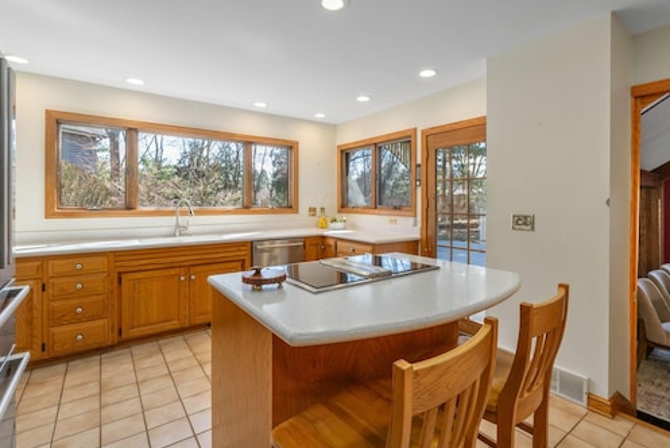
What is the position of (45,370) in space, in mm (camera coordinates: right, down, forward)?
(-2192, 1100, 2888)

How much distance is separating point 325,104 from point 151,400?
10.3ft

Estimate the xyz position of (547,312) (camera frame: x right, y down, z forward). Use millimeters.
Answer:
(673, 275, 1074)

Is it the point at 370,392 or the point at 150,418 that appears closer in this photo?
the point at 370,392

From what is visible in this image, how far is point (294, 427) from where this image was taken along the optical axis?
44.5 inches

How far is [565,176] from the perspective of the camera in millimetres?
2132

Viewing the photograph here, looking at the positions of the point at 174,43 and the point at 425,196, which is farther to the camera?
the point at 425,196

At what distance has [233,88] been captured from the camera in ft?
11.4

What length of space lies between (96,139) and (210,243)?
153 centimetres

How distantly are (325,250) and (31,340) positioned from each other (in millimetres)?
2597

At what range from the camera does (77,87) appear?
133 inches

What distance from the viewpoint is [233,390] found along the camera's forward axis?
4.71ft

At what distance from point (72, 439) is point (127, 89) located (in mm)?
3004

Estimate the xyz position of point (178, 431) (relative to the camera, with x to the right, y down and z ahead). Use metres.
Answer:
(-0.88, 1.17, 2.13)

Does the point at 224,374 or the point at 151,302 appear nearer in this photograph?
the point at 224,374

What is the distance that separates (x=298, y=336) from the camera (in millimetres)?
912

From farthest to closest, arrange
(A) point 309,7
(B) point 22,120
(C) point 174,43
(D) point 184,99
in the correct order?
(D) point 184,99
(B) point 22,120
(C) point 174,43
(A) point 309,7

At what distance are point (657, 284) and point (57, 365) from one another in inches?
209

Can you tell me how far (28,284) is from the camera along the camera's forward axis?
274 centimetres

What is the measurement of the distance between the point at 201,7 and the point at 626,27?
2606 mm

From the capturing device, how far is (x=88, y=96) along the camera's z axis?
3.42 meters

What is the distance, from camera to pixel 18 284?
2.72m

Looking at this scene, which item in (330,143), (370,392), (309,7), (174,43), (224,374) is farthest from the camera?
(330,143)
